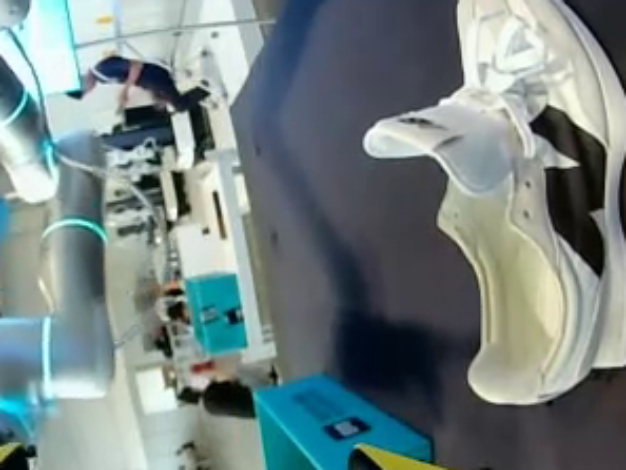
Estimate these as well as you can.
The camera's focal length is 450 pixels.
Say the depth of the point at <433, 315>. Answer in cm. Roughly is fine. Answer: 48cm
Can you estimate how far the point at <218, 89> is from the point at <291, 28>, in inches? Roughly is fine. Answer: 121in
